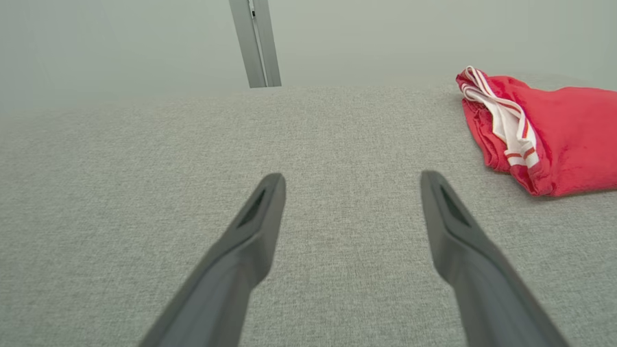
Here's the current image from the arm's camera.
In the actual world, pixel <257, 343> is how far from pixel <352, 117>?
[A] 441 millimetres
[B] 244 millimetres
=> [B] 244 millimetres
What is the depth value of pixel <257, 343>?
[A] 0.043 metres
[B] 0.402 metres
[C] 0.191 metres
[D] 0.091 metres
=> [C] 0.191 metres
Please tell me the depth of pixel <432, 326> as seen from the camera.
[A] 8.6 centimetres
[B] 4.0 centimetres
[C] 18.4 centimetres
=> [C] 18.4 centimetres
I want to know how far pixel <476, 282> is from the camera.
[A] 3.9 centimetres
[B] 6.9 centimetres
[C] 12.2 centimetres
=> [B] 6.9 centimetres
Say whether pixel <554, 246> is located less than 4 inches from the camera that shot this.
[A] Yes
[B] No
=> [B] No
